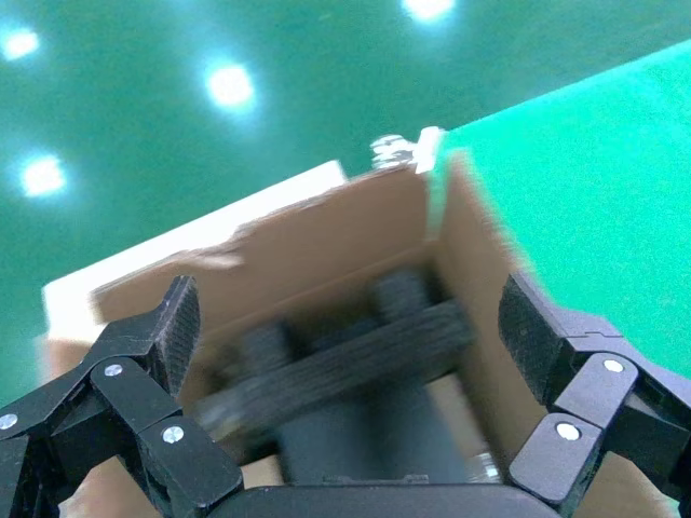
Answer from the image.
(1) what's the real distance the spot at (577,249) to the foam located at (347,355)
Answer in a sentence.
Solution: I'd say 265 millimeters.
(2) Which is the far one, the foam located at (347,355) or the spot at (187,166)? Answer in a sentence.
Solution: That would be the spot at (187,166).
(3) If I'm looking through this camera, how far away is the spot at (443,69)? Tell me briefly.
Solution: Looks like 592 millimeters.
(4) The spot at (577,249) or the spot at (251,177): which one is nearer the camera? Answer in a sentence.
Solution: The spot at (577,249) is in front.
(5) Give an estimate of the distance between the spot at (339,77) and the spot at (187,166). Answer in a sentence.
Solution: I get 225 millimeters.
